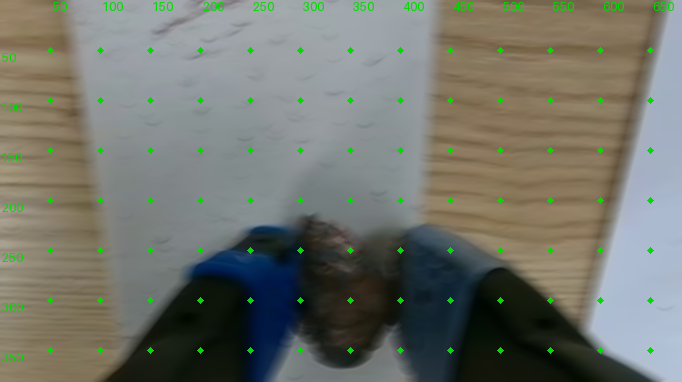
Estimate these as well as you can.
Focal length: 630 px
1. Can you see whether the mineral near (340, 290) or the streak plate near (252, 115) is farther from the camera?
mineral
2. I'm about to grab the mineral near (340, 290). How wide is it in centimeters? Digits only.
2.1
